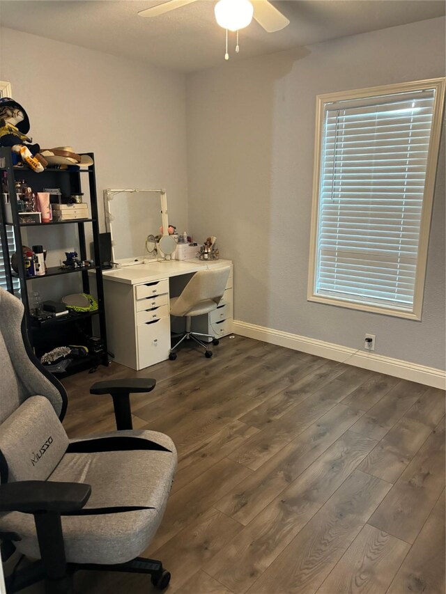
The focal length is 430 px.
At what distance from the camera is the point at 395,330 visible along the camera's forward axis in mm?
3336

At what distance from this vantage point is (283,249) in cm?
388

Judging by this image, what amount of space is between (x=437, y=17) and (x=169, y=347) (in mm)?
3060

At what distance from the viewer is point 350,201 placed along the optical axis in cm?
343

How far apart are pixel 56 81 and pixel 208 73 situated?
4.75 feet

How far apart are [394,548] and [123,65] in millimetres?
3894

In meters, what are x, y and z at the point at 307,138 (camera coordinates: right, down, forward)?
(0.69, -1.30, 3.55)

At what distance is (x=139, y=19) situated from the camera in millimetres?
2807

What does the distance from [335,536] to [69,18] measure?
131 inches

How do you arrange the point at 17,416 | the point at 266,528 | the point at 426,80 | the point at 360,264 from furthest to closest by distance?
the point at 360,264
the point at 426,80
the point at 266,528
the point at 17,416

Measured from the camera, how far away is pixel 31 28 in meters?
2.97

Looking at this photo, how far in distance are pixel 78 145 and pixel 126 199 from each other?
610mm

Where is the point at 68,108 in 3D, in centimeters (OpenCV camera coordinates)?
(-121, -148, 339)

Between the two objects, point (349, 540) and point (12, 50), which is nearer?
point (349, 540)

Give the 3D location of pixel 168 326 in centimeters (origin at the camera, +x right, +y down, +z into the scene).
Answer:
(-46, 26, 371)

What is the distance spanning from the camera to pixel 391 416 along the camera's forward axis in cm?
282

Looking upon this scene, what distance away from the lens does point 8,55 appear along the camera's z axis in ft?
9.82

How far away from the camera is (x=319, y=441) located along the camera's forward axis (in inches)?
100

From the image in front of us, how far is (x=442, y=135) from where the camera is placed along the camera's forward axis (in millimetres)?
2902

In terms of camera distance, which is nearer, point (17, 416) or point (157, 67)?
point (17, 416)

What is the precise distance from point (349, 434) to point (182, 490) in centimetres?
109

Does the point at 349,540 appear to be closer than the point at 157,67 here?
Yes

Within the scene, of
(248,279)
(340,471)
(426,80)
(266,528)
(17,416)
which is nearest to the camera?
(17,416)
